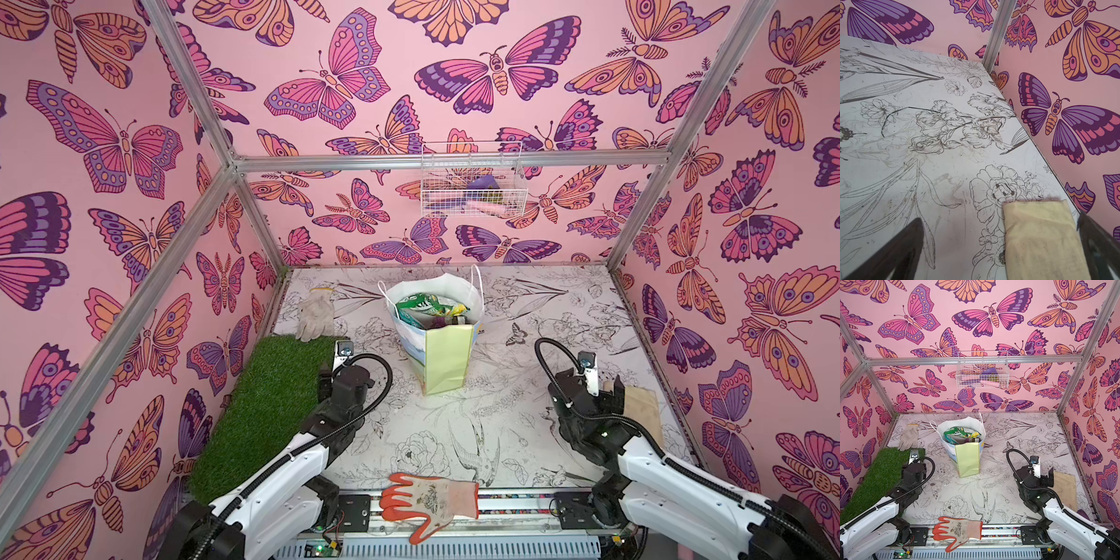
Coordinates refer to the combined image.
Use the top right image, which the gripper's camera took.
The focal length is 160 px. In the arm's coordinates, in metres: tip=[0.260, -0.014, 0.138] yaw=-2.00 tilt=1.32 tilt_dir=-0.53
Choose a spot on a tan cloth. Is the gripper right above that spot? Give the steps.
Tan cloth: pixel (1043, 239)
Going straight down, the gripper lands at: (961, 272)
Error right in the image ≈ 0.112 m
Error up in the image ≈ 0.041 m
Image right, in the arm's axes = (cos(yaw), sin(yaw)) = (cos(-2.00), sin(-2.00)) = (-0.416, -0.909)
Image up, in the arm's axes = (-sin(yaw), cos(yaw)) = (0.909, -0.416)
Move = error right × image right + error up × image up = 0.112 × (-0.416, -0.909) + 0.041 × (0.909, -0.416) = (-0.009, -0.119) m
Target = tip + move = (0.260, -0.014) + (-0.009, -0.119) = (0.251, -0.133) m
Length of the move = √((-0.009)² + (-0.119)²) = 0.119 m
Lined up (within 0.02 m)? 0.119 ≥ 0.02, so no
